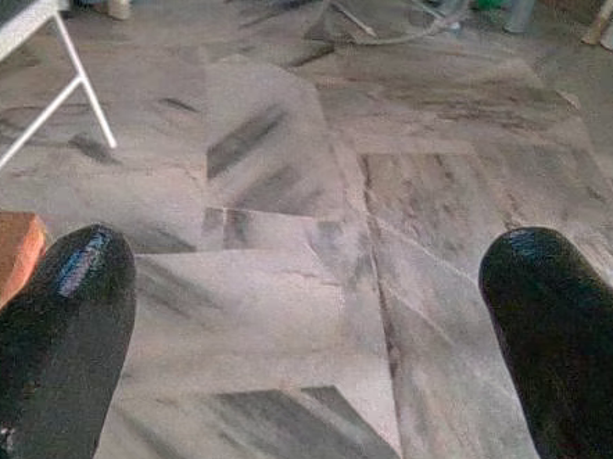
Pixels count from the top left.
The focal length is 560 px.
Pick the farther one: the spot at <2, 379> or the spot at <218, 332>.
the spot at <218, 332>
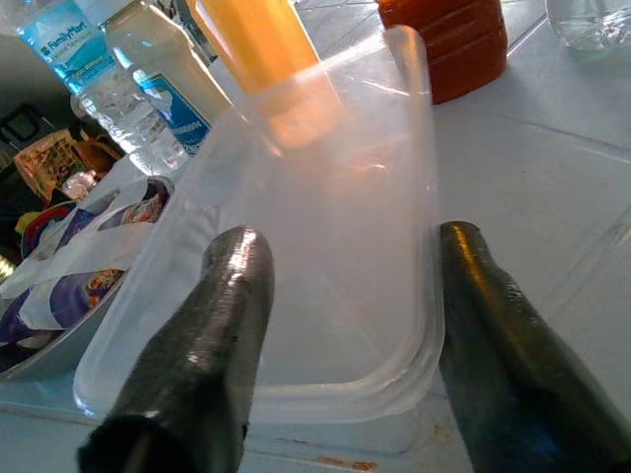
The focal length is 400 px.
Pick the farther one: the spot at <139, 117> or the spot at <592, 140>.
the spot at <139, 117>
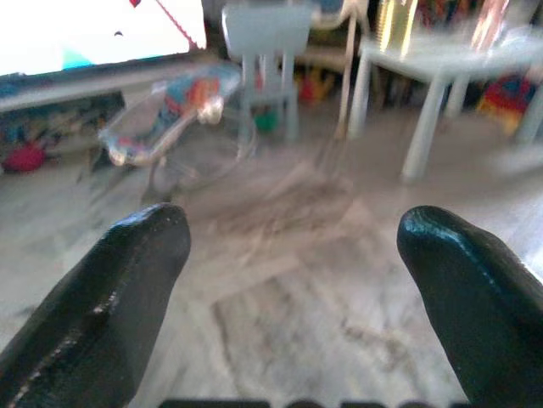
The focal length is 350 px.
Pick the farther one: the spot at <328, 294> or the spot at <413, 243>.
the spot at <328, 294>
